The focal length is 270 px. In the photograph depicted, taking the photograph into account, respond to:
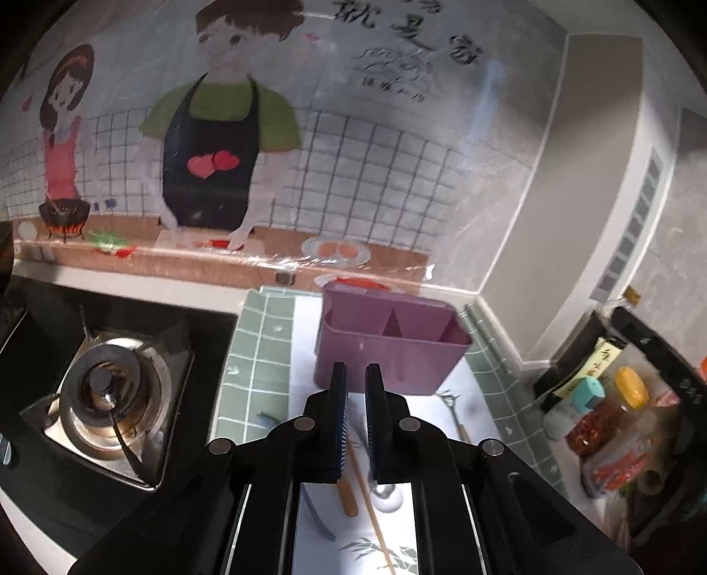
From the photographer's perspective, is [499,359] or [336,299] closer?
[336,299]

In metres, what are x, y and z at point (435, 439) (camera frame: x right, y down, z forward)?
(0.021, 0.036, 0.061)

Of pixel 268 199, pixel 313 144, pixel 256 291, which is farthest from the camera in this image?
pixel 256 291

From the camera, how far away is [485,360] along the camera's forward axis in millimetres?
452

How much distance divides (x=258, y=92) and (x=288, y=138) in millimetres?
87

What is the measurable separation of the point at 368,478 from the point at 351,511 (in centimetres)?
4.5

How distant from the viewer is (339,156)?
0.356 m

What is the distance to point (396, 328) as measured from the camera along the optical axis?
1.158ft

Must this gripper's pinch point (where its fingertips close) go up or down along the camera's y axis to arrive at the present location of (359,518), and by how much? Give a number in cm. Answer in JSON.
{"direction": "down", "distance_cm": 18.8}

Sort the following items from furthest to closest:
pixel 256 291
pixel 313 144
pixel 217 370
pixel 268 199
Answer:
pixel 256 291 → pixel 268 199 → pixel 313 144 → pixel 217 370

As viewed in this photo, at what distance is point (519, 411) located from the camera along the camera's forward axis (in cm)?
35.4

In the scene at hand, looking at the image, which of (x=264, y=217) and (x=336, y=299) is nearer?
(x=336, y=299)

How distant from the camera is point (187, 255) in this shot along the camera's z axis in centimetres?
40.6

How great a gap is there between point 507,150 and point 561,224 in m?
0.156

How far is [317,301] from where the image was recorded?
1.551 feet

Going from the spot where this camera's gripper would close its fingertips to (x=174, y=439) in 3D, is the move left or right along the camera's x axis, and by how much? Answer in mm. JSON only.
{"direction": "left", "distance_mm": 193}

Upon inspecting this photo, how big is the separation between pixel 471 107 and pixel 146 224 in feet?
1.886

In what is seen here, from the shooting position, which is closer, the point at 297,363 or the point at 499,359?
the point at 297,363

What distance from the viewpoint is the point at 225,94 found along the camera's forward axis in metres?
0.271

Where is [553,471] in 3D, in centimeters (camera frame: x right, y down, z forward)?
(29.6, 25.6, 26.0)

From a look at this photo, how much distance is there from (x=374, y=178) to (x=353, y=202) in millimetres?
51

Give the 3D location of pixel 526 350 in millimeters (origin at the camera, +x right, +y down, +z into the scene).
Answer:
(293, 87, 389)

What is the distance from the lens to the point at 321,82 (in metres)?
0.284

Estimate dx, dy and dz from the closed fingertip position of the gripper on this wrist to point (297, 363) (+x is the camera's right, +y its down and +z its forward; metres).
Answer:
(-0.078, 0.054, 0.230)

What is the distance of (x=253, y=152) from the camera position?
0.334m

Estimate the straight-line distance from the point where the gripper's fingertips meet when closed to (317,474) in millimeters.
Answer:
74

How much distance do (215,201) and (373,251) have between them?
0.276 meters
